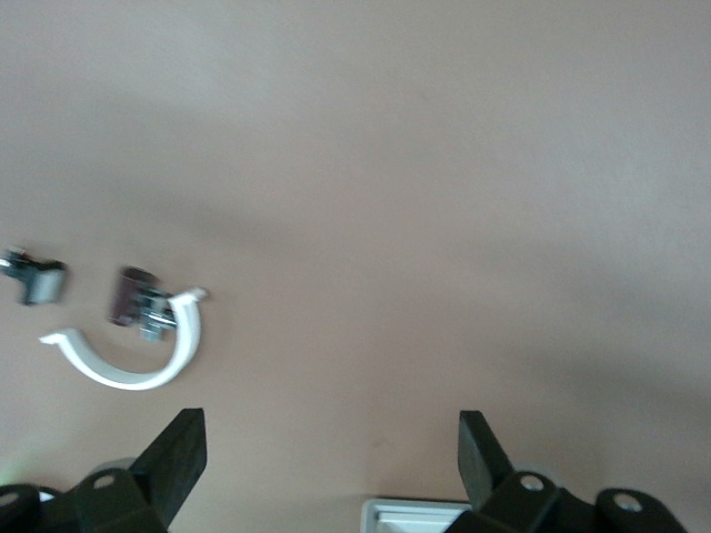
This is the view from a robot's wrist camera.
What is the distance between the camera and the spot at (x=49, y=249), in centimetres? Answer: About 48.0 centimetres from the camera.
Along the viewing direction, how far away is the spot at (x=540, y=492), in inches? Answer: Maybe 4.0 inches.
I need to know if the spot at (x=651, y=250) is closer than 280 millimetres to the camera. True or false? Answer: false
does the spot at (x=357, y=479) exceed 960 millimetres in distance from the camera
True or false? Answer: false
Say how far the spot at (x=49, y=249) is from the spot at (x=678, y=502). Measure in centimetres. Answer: They're about 77.6 centimetres apart.
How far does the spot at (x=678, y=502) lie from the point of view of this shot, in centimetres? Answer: Roughly 49.6 centimetres.
